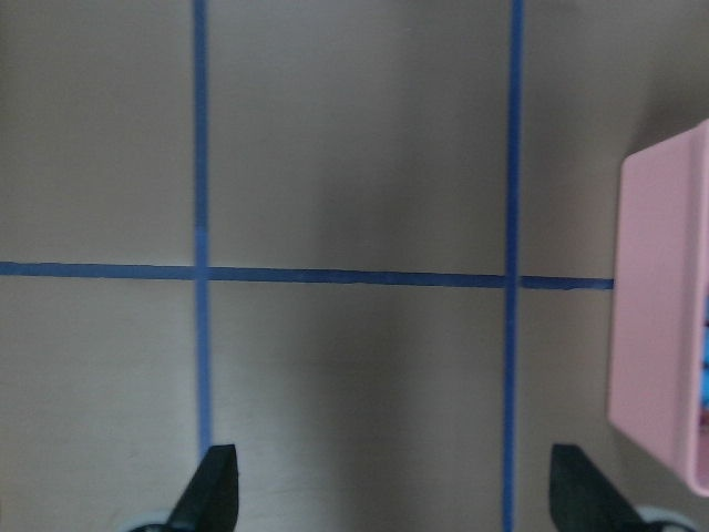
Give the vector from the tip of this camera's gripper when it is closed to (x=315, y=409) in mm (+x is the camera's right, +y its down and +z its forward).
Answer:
(-45, 53, 240)

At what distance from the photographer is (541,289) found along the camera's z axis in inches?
16.16

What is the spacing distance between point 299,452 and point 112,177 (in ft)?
0.826

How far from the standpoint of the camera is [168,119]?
380mm

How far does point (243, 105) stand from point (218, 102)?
0.018 metres

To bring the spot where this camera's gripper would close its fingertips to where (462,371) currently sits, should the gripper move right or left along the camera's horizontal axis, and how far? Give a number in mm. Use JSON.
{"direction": "right", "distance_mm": 71}

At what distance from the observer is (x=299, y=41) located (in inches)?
15.13

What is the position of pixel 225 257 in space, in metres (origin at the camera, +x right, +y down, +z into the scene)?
(-0.100, -0.008, 0.389)

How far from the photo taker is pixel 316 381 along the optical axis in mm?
400

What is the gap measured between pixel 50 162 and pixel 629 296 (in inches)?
17.52

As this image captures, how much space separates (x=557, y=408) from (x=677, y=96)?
0.879 ft

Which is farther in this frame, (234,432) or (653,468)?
(653,468)

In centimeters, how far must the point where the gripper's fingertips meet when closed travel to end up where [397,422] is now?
25.5

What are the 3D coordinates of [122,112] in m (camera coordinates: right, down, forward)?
(-0.173, -0.114, 0.377)

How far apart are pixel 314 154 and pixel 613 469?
353mm

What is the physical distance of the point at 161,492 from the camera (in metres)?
0.395

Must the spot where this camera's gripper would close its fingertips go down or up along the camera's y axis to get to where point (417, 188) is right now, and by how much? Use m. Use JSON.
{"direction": "up", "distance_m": 0.119}

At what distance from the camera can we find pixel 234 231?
1.273 feet

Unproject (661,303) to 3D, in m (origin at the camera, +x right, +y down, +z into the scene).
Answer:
(0.212, 0.024, 0.356)

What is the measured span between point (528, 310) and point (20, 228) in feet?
1.283

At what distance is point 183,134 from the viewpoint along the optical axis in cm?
38.1

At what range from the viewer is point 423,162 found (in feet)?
1.300

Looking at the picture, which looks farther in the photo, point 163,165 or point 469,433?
point 469,433

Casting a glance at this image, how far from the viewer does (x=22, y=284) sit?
378mm
